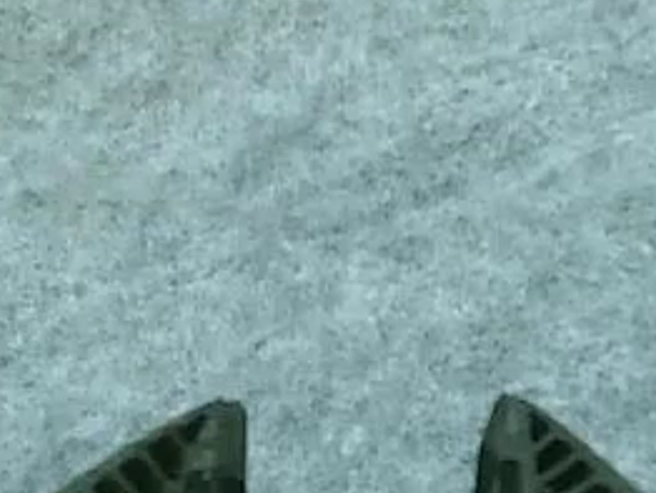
The estimated depth of the spot at (654,266) from the camera is 17 centimetres.
Measured point to point, the spot at (654,266) and the spot at (33,86) are 11 centimetres apart.
The spot at (21,474) appears at a camera distance of 17 centimetres.
The spot at (1,409) appears at a camera distance of 18 centimetres.
